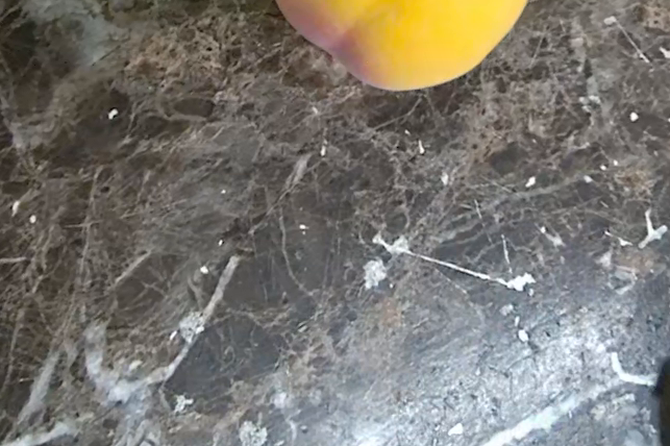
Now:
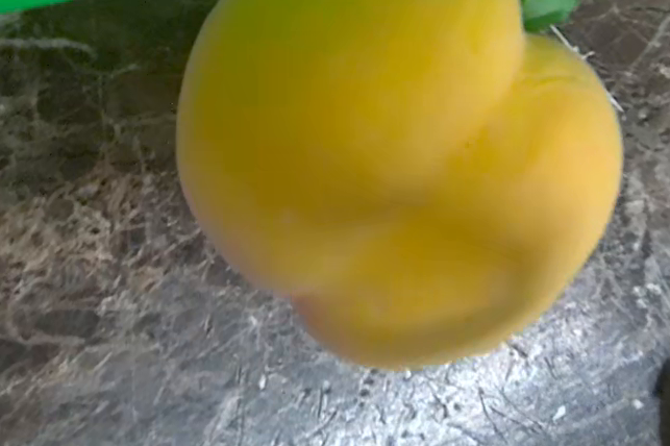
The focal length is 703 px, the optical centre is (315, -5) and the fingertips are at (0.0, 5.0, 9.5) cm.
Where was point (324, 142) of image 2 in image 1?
out of view
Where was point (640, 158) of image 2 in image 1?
[579, 9]
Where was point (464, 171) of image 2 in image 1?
out of view
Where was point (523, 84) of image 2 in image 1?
out of view
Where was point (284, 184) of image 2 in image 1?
out of view
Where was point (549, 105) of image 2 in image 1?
out of view
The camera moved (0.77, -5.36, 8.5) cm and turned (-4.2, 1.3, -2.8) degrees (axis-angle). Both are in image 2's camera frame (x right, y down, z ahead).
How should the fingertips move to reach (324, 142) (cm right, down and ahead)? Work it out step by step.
In image 1: out of view, so can't triangulate
Estimated depth ~ 10.6 cm
Right of the camera = (x - centre x) * depth / focal length = (324 - 315) * 10.6 / 703 = 0.1 cm
Down from the camera = (y - centre y) * depth / focal length = (142 - (-5)) * 10.6 / 703 = 2.2 cm
From the fingertips = (right, down, depth) - fingertips = (0.1, 2.2, 10.6) - (0.0, 5.0, 9.5) = (0.1, -2.8, 1.1) cm
Between the fingers? no
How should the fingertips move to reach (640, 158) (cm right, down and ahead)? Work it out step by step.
In image 1: (579, 9)
Lens distortion: small
Corrected for the turn = (579, 9) rotated by (4.2, -1.3, 2.8) degrees = (561, -30)
Disparity in y = -30 - 158 = -188 px
Pixels from centre = -30 - (-5) = -25 px
Depth = (focal length * move down - pixels from centre * move ahead) / disparity = (703 * (-5.36) - (-25) * 8.5) / (-188) = (-3768.08 - (-212.5)) / (-188) = -3555.58 / (-188) = 18.9 cm
Right of the camera ~ 8.8 cm
Down from the camera ~ 4.1 cm
From the fingertips = (right, down, depth) - fingertips = (8.8, 4.1, 18.9) - (0.0, 5.0, 9.5) = (8.8, -0.9, 9.4) cm
Between the fingers? no
